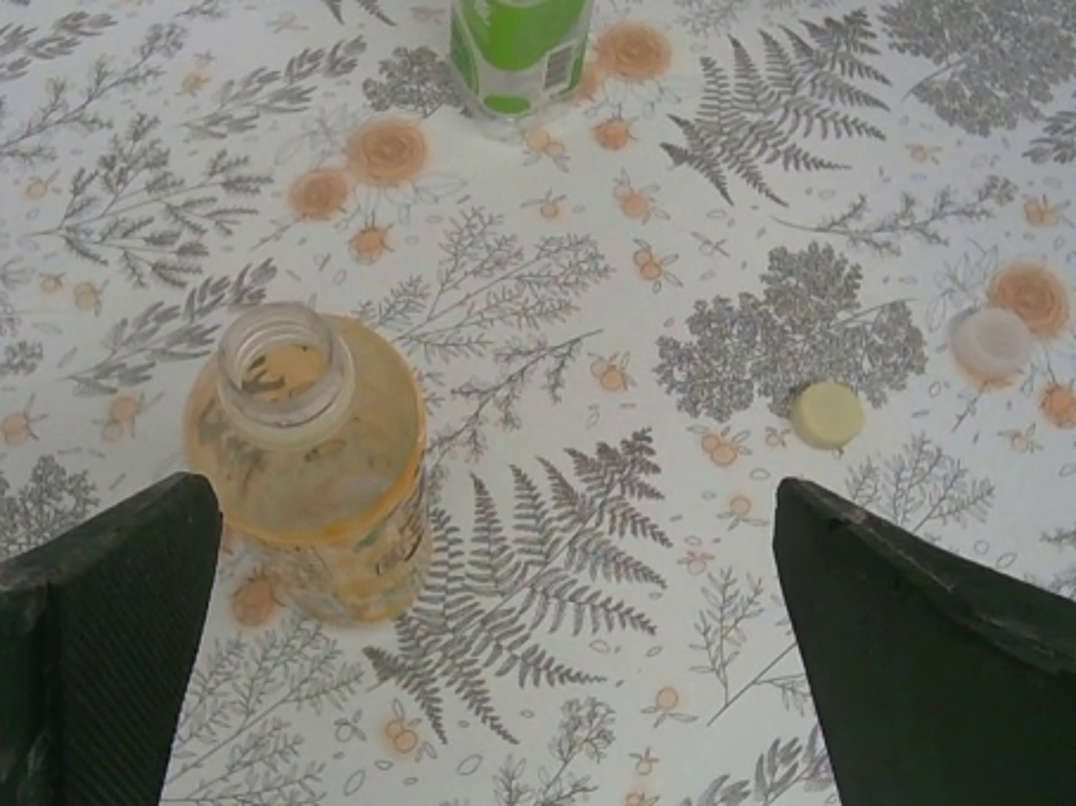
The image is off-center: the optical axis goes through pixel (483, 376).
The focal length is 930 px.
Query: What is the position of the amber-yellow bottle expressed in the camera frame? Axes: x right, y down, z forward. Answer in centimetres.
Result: (-3.8, 0.7, 20.1)
